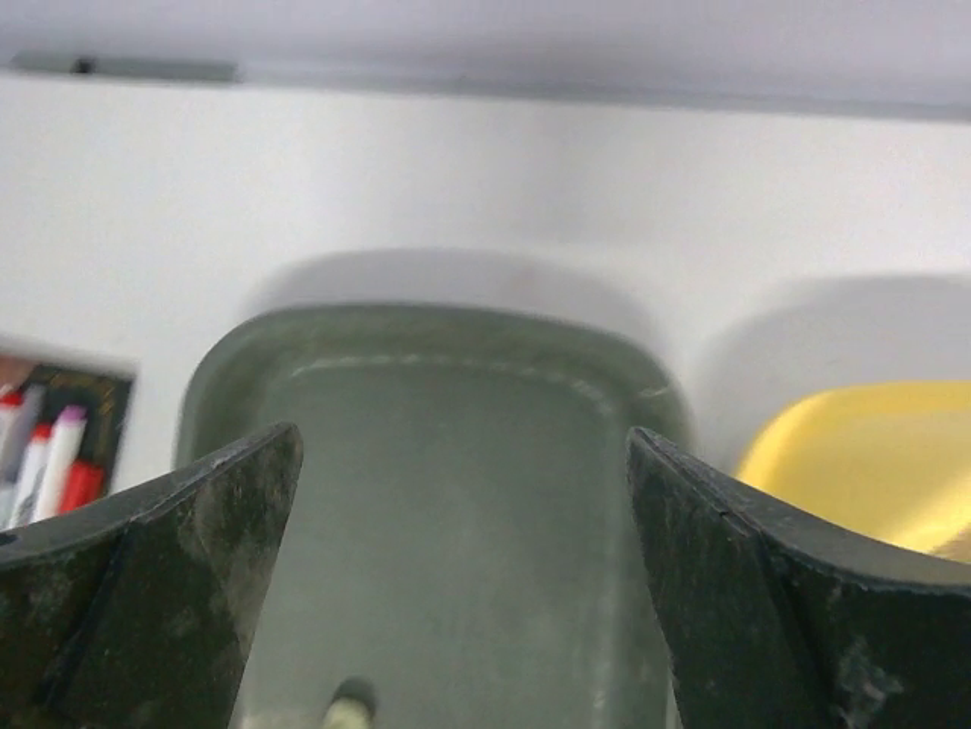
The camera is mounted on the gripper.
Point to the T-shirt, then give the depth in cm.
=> No T-shirt in view.
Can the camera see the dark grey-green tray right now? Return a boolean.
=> True
